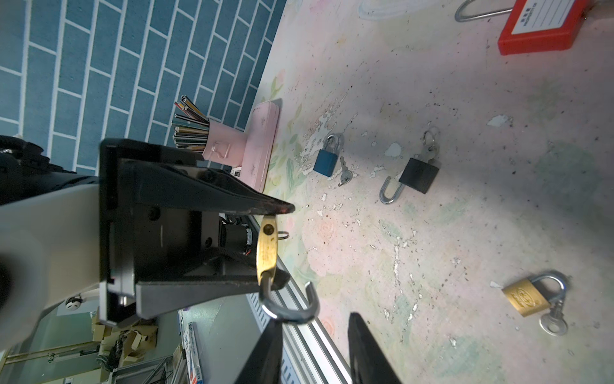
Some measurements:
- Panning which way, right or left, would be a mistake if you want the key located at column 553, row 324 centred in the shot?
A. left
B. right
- A
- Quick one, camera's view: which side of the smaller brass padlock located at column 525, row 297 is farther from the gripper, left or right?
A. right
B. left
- A
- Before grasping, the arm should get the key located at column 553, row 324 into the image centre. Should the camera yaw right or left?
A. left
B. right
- B
